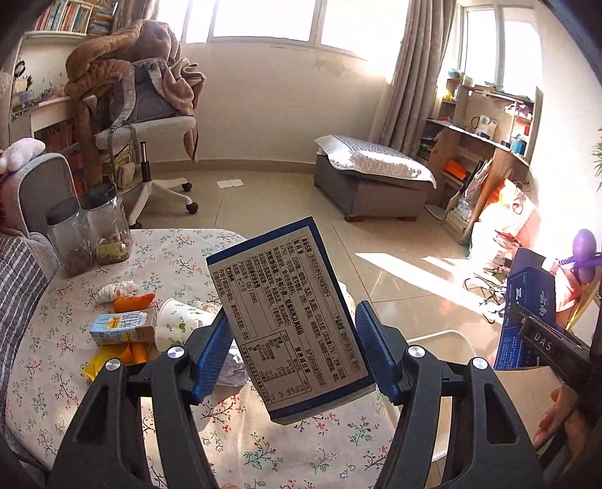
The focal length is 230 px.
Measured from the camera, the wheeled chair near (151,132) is 71.3 cm away.
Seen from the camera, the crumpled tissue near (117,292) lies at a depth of 31.7 cm.
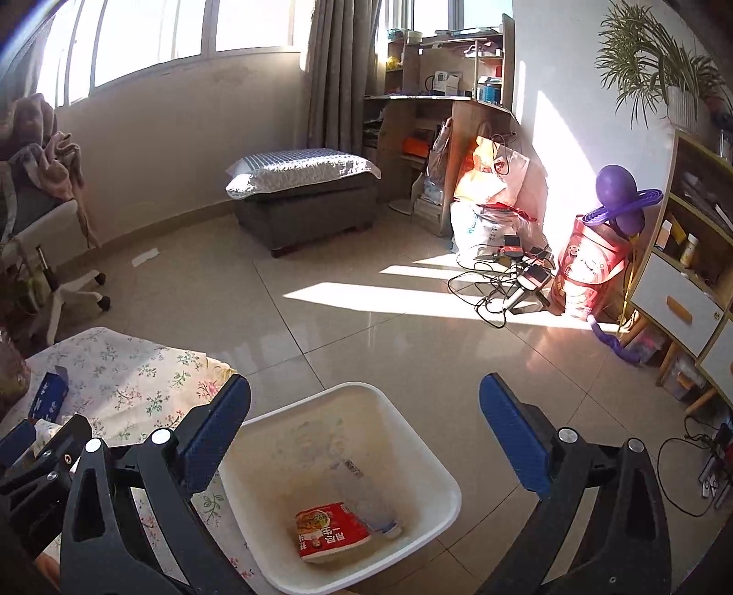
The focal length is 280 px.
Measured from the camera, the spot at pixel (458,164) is 114.6 cm away.
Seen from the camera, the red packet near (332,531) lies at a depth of 31.5 cm.
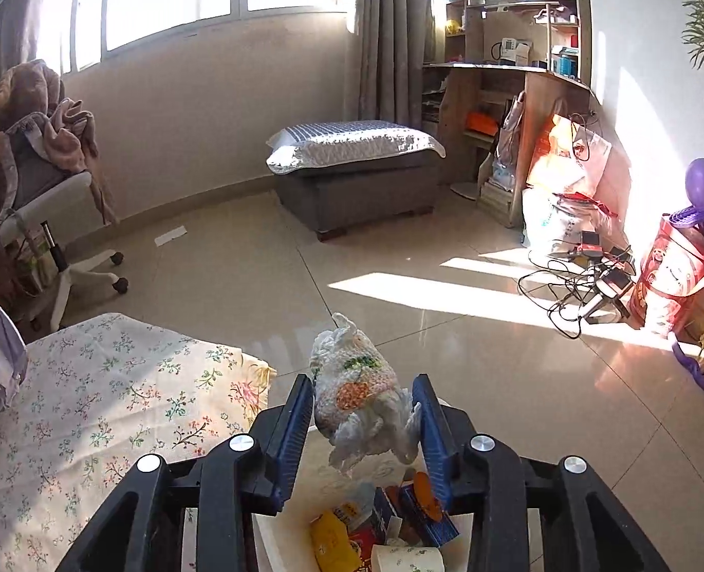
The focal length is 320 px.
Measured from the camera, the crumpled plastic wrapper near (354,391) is 10.3 cm away.
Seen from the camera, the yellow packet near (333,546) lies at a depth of 30.4 cm.
